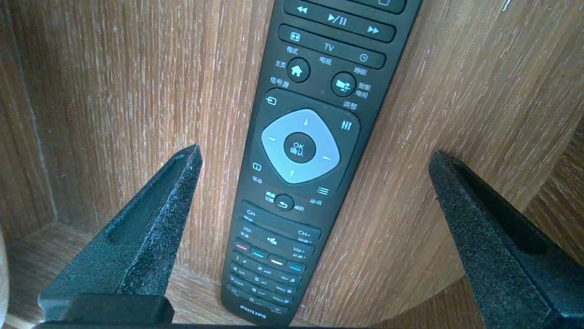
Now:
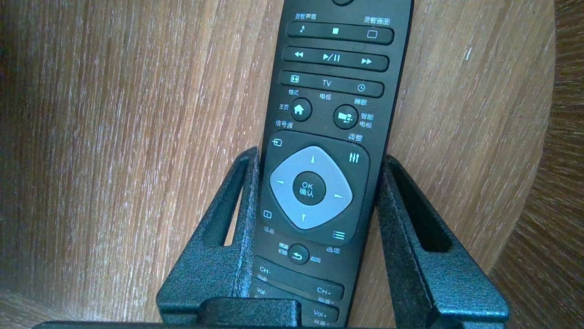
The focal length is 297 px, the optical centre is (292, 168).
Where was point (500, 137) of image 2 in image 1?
[534, 99]
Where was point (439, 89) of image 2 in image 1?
[468, 46]
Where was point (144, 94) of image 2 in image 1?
[164, 61]
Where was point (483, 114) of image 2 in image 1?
[517, 73]
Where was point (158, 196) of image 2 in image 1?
hidden
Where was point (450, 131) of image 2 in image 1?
[477, 94]
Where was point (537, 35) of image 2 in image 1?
out of view
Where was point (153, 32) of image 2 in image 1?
out of view
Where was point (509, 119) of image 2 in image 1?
[548, 79]
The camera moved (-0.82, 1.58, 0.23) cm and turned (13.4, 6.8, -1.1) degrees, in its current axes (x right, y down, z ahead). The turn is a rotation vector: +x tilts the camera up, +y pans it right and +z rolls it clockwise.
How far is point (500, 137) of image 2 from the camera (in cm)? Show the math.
In image 1: (534, 99)
Lens distortion: small
With the camera's turn undone = (534, 99) rotated by (-13.4, -6.8, 1.1) degrees = (476, 176)
Disparity in y = 176 - 137 = 39 px
Pixels from centre = 176 - 168 = 8 px
Depth = (focal length · move down - pixels from centre · move ahead) / disparity = (297 · 1.58 - 8 · 0.23) / 39 = (469.26 - 1.84) / 39 = 467.42 / 39 = 12.0 cm
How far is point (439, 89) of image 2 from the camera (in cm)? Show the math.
In image 1: (468, 46)
Lens distortion: small
With the camera's turn undone = (468, 46) rotated by (-13.4, -6.8, 1.1) degrees = (416, 129)
Disparity in y = 129 - 89 = 40 px
Pixels from centre = 129 - 168 = -39 px
Depth = (focal length · move down - pixels from centre · move ahead) / disparity = (297 · 1.58 - (-39) · 0.23) / 40 = (469.26 - (-8.97)) / 40 = 478.23 / 40 = 12.0 cm
